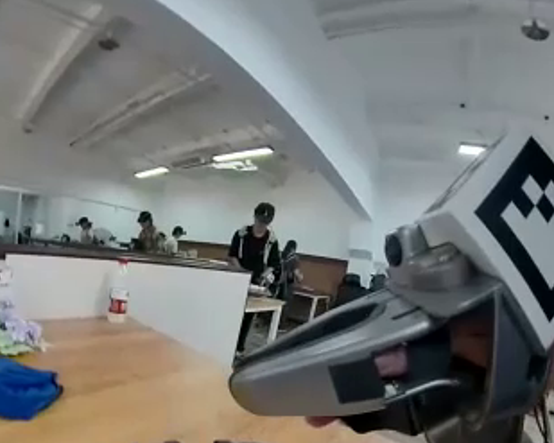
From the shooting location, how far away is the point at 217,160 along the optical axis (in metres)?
4.87

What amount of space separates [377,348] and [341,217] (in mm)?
4912

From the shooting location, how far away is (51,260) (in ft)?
2.04

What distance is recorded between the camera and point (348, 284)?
436.4 cm

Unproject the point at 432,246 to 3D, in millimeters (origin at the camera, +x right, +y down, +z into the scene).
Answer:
(85, 9, 147)

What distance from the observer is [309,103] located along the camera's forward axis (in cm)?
236.2

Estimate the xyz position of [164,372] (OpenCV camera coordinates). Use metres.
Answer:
(-0.237, 0.323, 0.485)

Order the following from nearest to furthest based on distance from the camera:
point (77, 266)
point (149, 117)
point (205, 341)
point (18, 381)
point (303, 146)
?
point (18, 381) < point (77, 266) < point (205, 341) < point (303, 146) < point (149, 117)

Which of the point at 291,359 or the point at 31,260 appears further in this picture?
the point at 31,260

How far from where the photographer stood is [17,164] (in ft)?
12.76

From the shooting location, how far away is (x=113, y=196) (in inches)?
208.84

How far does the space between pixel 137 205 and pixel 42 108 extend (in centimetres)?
272.3

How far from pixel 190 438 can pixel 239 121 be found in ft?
15.42

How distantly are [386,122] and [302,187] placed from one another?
6.212 feet

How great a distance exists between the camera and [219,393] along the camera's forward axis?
46.3cm

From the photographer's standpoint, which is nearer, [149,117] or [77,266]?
[77,266]

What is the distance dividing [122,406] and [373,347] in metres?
0.43

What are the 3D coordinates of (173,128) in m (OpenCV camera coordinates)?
(-1.756, -1.763, 4.769)

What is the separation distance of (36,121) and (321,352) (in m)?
6.43

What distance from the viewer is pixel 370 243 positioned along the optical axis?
443.8 centimetres

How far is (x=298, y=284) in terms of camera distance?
192.19 inches

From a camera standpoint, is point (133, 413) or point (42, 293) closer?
point (133, 413)

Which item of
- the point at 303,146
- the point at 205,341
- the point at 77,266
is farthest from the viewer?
the point at 303,146
